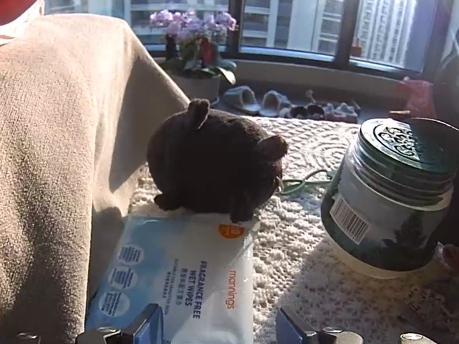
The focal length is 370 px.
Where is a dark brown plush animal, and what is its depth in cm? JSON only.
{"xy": [217, 165], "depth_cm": 21.5}
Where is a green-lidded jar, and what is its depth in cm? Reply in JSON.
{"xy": [387, 202], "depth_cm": 18.0}
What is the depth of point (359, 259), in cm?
20.4
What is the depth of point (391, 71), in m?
2.036
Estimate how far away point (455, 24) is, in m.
1.699
